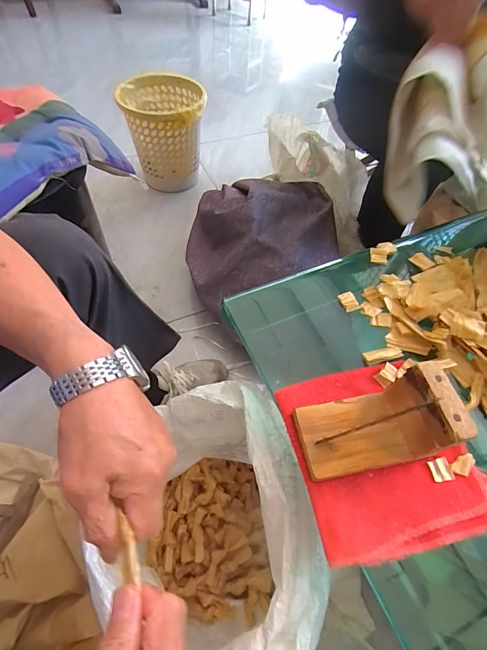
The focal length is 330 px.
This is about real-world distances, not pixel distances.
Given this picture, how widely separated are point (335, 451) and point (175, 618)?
0.16 meters

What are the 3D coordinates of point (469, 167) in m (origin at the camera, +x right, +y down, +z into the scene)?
(0.343, -0.238, 0.499)

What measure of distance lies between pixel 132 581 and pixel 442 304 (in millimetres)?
393

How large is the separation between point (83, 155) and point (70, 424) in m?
0.54

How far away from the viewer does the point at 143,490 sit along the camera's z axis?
8.80 inches

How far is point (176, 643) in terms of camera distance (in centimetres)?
18.7

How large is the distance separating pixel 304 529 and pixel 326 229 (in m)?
0.67

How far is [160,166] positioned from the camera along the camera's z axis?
1.03 metres

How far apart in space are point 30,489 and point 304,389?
2.024 ft

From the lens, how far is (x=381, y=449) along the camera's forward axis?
0.918 feet

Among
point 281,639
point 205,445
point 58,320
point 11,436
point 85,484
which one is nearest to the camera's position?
point 85,484

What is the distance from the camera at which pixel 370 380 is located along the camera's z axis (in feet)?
1.08

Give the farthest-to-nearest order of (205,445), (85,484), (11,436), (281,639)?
(11,436) → (205,445) → (281,639) → (85,484)

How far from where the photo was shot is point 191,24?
176.0 centimetres

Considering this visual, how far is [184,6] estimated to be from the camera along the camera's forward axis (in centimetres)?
170.8

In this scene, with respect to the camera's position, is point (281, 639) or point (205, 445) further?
point (205, 445)

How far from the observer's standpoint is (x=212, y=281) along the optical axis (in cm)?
75.5

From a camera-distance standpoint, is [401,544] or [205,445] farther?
[205,445]

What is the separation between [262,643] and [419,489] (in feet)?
0.59

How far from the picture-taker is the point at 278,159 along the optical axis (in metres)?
0.99

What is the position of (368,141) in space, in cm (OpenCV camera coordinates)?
(40.3, -58.9, 106.2)

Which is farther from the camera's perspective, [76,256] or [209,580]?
[209,580]

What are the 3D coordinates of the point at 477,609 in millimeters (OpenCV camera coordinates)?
(310, 376, 435)
